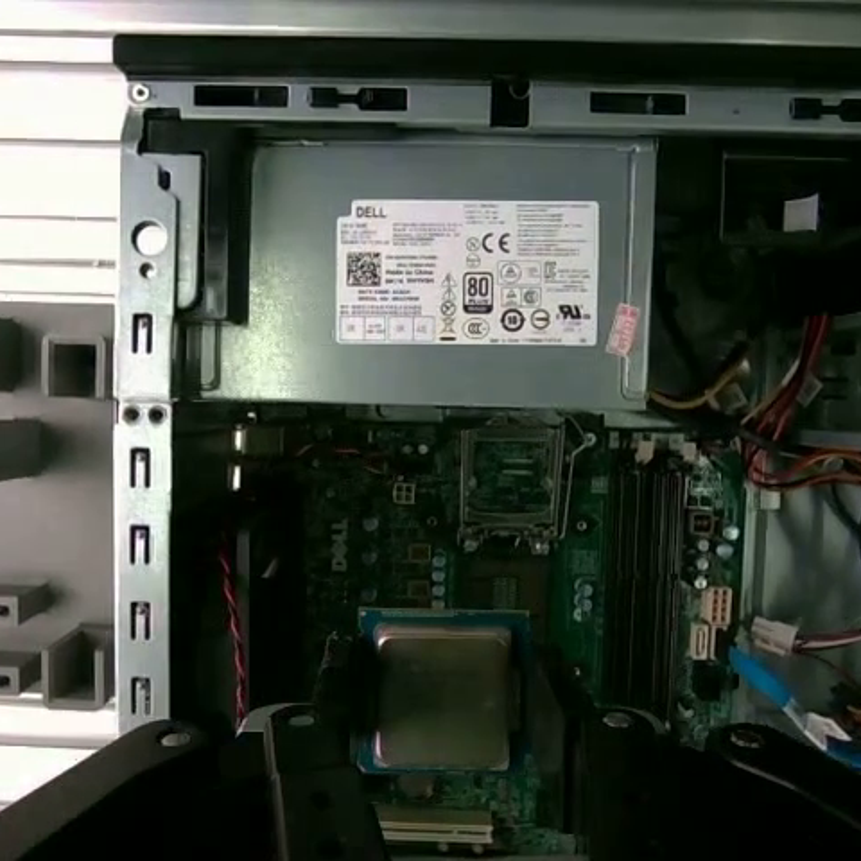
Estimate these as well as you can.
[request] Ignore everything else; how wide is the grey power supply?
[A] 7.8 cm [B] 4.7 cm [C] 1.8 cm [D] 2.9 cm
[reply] [A] 7.8 cm
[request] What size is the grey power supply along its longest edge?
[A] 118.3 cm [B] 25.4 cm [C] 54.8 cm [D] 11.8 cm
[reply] [D] 11.8 cm
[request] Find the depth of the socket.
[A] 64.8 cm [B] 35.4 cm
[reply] [B] 35.4 cm
